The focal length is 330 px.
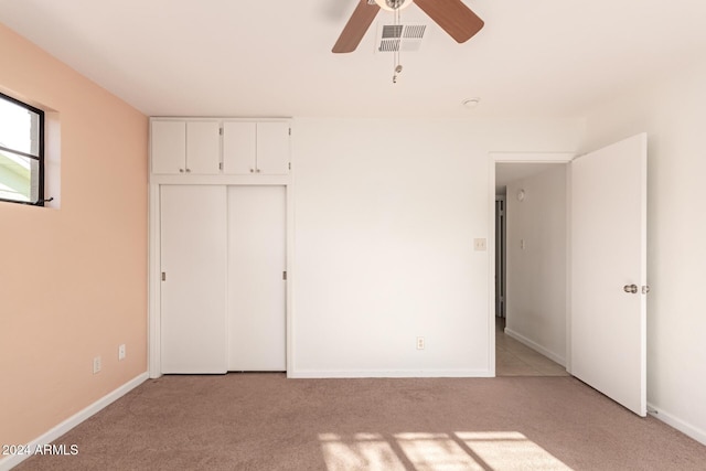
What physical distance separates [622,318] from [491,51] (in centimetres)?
217

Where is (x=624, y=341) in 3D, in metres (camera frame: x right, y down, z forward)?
(2.05, 0.80, 2.48)

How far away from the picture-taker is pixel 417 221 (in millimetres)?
3113

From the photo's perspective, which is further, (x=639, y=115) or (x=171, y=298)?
(x=171, y=298)

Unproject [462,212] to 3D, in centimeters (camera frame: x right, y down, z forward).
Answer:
(104, -22, 312)

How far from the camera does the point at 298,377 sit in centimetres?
305

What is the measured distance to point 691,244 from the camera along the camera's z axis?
7.13ft

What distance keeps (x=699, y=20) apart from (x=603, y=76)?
60 cm

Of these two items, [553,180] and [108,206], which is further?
[553,180]

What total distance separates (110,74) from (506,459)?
3.60 m

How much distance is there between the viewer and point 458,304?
3117 mm

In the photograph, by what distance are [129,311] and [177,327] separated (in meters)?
0.44

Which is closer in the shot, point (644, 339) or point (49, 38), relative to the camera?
point (49, 38)

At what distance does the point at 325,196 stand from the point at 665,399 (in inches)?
118

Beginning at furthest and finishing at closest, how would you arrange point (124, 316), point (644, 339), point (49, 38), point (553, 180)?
point (553, 180) > point (124, 316) > point (644, 339) > point (49, 38)

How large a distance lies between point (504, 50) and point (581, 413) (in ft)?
8.52

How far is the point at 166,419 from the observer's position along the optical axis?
7.70ft

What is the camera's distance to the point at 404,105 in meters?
2.82

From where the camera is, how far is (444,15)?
133cm

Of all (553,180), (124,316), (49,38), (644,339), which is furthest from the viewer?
(553,180)

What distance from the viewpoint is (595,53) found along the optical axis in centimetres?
205

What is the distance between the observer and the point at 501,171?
12.5 feet

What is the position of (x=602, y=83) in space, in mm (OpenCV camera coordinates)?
(1846, -1125, 2438)
